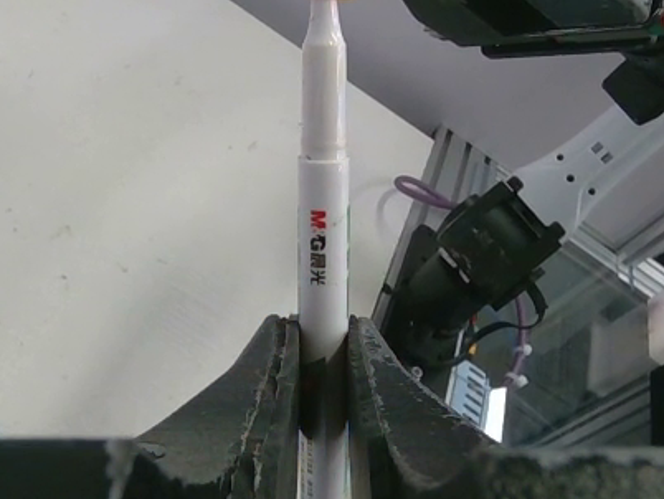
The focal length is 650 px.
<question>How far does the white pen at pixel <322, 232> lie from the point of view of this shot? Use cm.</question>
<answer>12 centimetres.</answer>
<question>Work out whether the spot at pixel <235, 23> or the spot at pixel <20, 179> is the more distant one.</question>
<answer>The spot at pixel <235, 23>.</answer>
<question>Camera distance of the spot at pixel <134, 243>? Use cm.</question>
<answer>48 centimetres.</answer>
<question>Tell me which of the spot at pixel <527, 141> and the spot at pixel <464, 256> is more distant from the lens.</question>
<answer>The spot at pixel <527, 141>.</answer>
